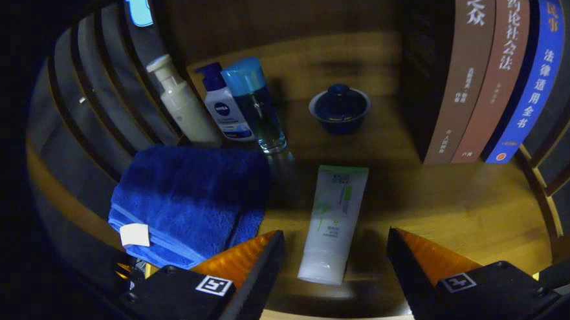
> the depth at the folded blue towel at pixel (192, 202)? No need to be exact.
18 centimetres
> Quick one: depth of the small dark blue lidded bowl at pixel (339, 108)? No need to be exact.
23 centimetres
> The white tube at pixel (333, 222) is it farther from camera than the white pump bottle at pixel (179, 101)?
Nope
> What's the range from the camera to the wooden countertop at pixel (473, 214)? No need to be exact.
14 centimetres
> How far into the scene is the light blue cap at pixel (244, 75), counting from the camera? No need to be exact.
18 centimetres
